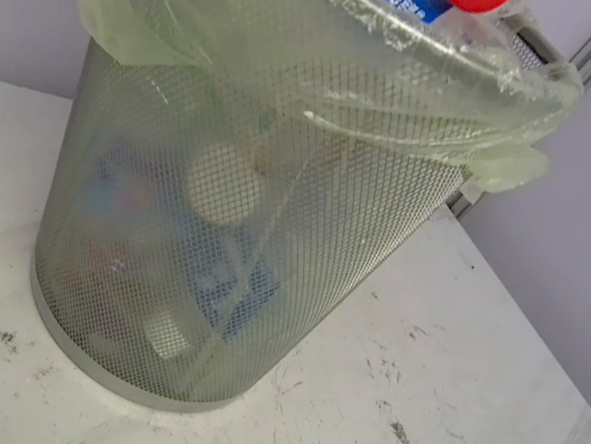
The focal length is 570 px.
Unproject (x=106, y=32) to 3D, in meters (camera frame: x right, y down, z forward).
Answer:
(-0.095, -0.088, 0.281)

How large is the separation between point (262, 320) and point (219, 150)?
0.113 metres

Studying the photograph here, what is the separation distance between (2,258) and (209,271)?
0.639ft

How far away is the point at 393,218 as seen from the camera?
31.1cm

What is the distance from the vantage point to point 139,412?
0.381m

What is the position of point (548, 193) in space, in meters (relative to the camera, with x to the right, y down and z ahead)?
(0.348, -0.031, 0.943)

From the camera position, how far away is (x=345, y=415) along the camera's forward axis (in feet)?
1.661

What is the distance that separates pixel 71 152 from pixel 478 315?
0.581 meters

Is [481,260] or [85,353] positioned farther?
[481,260]

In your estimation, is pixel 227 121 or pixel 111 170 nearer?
pixel 227 121

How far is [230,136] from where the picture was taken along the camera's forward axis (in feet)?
0.895

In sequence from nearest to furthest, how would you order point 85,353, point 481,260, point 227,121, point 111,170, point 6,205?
point 227,121
point 111,170
point 85,353
point 6,205
point 481,260

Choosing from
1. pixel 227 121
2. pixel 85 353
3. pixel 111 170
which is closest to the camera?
pixel 227 121

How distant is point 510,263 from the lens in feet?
3.163

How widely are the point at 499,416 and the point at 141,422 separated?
0.415 metres

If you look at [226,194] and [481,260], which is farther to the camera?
[481,260]

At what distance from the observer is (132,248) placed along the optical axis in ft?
1.069

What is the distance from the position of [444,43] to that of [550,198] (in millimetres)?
765

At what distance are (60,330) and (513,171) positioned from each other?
0.952 feet

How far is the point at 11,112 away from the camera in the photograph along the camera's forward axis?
20.98 inches

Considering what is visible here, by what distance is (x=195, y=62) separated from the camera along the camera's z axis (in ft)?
0.842

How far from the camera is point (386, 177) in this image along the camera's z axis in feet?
0.927

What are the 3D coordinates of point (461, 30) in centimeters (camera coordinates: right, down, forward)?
(7.1, -8.0, 30.1)
